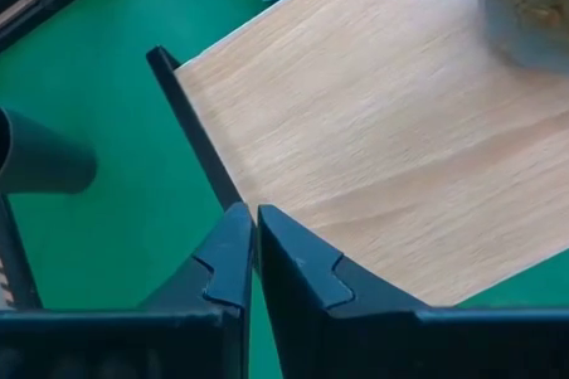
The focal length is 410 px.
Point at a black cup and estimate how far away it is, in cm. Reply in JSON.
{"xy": [34, 164], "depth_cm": 36.1}
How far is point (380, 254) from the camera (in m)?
0.210
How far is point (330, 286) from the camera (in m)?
0.065
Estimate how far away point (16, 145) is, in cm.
33.4
